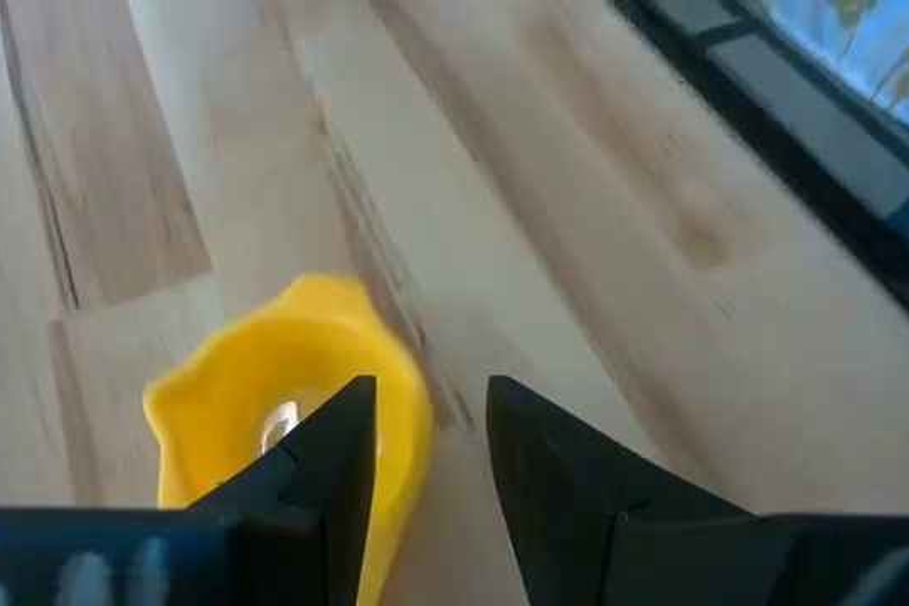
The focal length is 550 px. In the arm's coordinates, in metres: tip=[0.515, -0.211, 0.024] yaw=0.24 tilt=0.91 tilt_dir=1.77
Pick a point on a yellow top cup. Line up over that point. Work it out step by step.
Yellow top cup: pixel (268, 369)
Going straight down, the gripper lands at: (428, 437)
Error right in the image ≈ -0.039 m
Error up in the image ≈ 0.015 m
Image right, in the arm's axes = (cos(yaw), sin(yaw)) = (cos(0.24), sin(0.24)) = (0.971, 0.238)
Image up, in the arm's axes = (-sin(yaw), cos(yaw)) = (-0.238, 0.971)
Move = error right · image right + error up · image up = -0.039 · (0.971, 0.238) + 0.015 · (-0.238, 0.971) = (-0.041, 0.005) m
New position = tip + move = (0.515, -0.211) + (-0.041, 0.005) = (0.474, -0.206) m
Length of the move = √((-0.041)² + 0.005²) = 0.041 m
Lined up already (within 0.02 m)? 0.041 ≥ 0.02, so no
